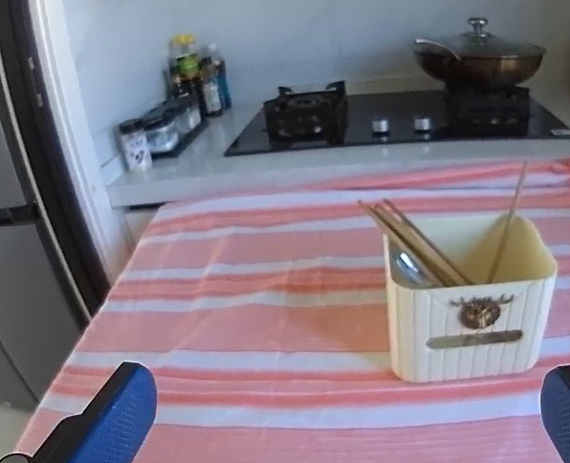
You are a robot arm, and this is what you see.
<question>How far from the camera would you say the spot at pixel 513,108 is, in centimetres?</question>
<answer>92.4 centimetres</answer>
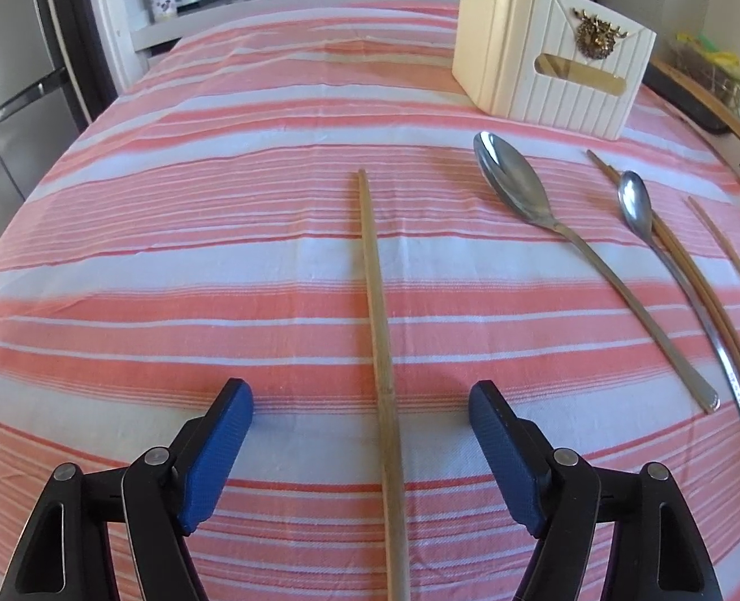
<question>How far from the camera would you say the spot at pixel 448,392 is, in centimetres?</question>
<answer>11.9 centimetres</answer>
